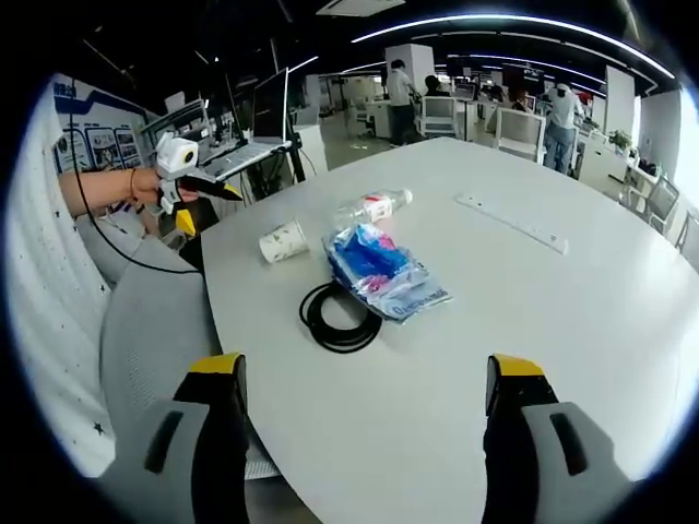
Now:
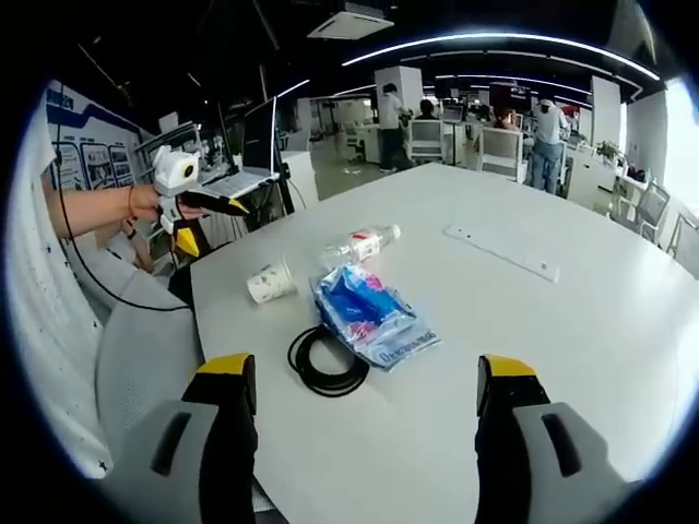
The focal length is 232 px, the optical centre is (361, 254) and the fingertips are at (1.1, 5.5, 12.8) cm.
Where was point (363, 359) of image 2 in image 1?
[375, 313]
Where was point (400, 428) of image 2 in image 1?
[412, 384]
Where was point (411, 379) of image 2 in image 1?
[424, 333]
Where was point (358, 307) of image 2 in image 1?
[372, 262]
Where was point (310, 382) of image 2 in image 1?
[321, 338]
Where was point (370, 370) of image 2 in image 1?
[383, 323]
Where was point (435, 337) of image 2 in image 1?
[447, 295]
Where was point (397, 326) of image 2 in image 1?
[410, 280]
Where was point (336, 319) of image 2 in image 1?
[349, 273]
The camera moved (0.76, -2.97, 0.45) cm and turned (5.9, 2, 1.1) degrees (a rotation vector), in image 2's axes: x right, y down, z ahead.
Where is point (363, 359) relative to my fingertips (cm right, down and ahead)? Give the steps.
Same point in image 1: (375, 313)
Lens distortion: too large to triangulate
Depth ≈ 28.2 cm
Right of the camera ≈ 0.2 cm
Down from the camera ≈ 13.9 cm
Offset = (right, down, depth) - fingertips = (0.2, 13.9, 28.2) - (1.1, 5.5, 12.8) = (-0.9, 8.4, 15.4) cm
Between the fingers? no
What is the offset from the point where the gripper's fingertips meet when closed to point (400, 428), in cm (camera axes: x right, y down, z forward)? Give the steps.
Same point in image 1: (412, 384)
Lens distortion: too large to triangulate
Depth ≈ 20.4 cm
Right of the camera ≈ 4.4 cm
Down from the camera ≈ 19.8 cm
Offset = (right, down, depth) - fingertips = (4.4, 19.8, 20.4) - (1.1, 5.5, 12.8) = (3.3, 14.3, 7.6) cm
Between the fingers? no
